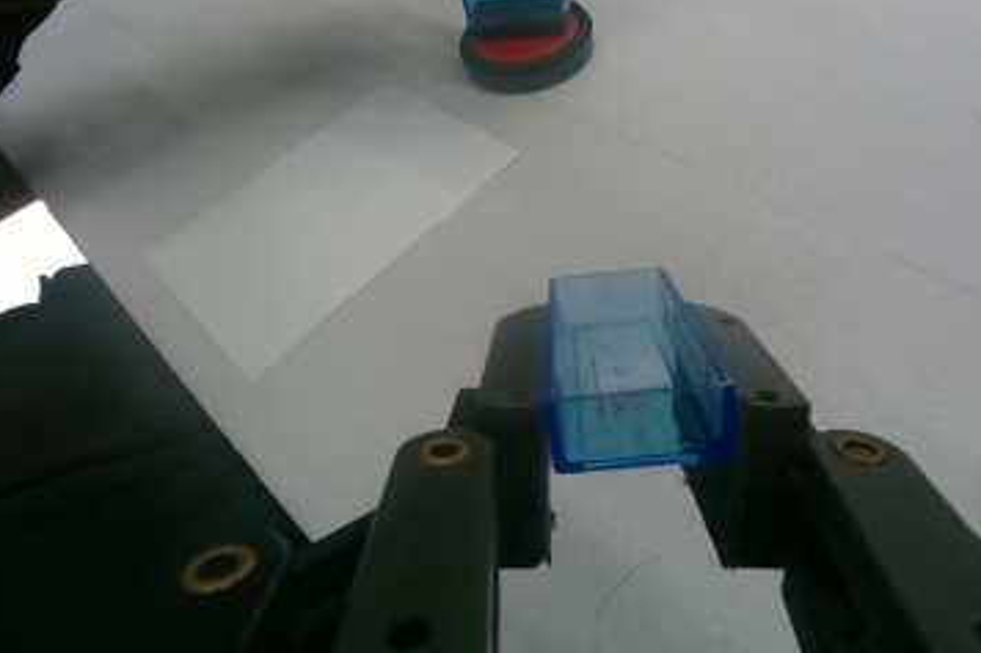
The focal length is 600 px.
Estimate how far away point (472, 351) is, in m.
0.22
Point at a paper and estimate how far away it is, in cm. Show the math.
Pixel: (276, 257)
Endpoints: (199, 318), (441, 113)
Span in the image = sqrt((441 - 199)**2 + (318 - 113)**2) = 317 px
Actual span ~ 14.5 cm
Depth = focal length * actual span / span in the image = 600 * 14.5 / 317 = 27.4 cm
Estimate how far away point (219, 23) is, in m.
0.39
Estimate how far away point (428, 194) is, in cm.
26.6
